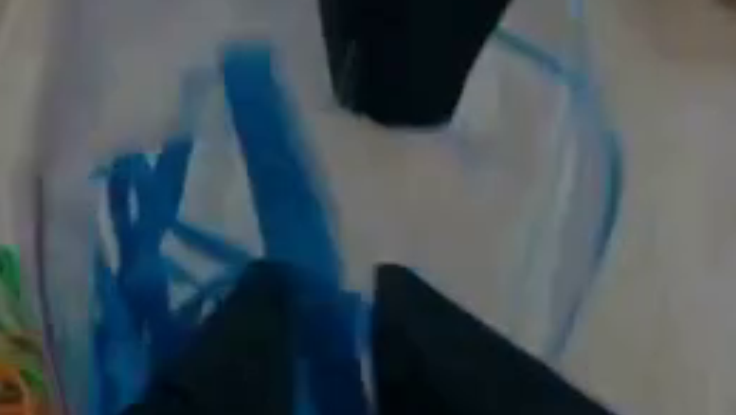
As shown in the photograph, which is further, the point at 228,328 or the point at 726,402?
the point at 726,402

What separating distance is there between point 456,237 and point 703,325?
10.2cm

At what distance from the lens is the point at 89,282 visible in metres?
0.32

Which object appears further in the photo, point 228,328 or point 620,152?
point 620,152

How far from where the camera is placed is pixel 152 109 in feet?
1.19

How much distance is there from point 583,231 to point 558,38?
0.335ft

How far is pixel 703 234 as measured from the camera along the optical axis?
0.41 meters

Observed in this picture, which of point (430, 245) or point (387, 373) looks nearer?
point (387, 373)

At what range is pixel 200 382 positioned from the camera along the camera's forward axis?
0.244 ft

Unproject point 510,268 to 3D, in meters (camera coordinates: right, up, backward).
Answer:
(0.053, -0.023, -0.373)

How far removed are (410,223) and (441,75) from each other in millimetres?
247

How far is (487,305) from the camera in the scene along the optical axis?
0.36 m

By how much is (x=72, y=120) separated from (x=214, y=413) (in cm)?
30.3

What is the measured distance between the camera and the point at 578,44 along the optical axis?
0.44 metres

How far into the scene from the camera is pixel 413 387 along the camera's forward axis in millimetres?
83

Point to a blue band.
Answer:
(282, 211)

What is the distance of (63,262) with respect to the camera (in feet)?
1.05

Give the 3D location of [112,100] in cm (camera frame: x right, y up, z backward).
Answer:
(-10.3, 4.2, -35.8)
